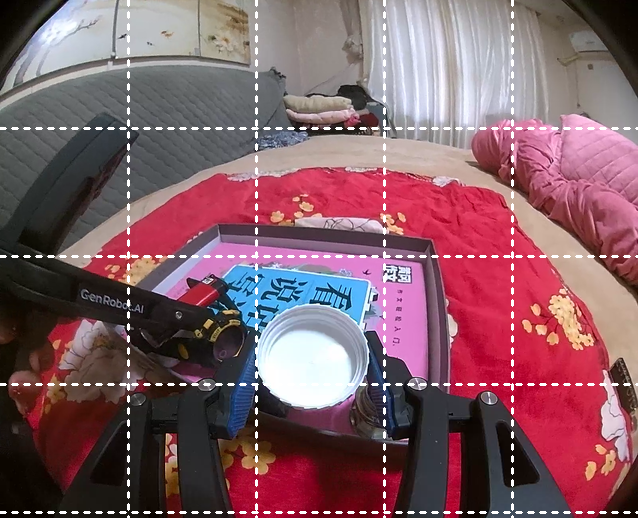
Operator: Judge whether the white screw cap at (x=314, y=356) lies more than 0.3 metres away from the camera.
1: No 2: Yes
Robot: 1
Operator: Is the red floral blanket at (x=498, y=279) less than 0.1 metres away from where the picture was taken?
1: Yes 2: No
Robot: 2
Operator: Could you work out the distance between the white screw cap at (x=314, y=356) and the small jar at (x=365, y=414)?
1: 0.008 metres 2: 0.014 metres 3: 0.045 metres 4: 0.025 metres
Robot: 3
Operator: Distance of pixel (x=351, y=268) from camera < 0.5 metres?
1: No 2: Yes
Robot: 2
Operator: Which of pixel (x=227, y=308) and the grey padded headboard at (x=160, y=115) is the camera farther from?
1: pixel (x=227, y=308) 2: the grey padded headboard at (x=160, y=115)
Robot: 2
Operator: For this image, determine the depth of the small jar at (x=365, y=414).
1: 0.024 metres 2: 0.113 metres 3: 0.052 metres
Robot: 2
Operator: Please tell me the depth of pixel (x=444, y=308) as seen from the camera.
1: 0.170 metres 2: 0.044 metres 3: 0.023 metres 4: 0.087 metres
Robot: 1
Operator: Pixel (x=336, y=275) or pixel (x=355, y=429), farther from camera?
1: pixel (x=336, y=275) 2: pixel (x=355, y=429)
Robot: 1
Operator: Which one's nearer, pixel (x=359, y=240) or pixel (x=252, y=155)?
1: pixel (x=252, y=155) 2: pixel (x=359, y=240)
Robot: 2
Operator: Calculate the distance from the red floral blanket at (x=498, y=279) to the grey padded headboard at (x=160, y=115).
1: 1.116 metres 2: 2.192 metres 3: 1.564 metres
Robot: 1
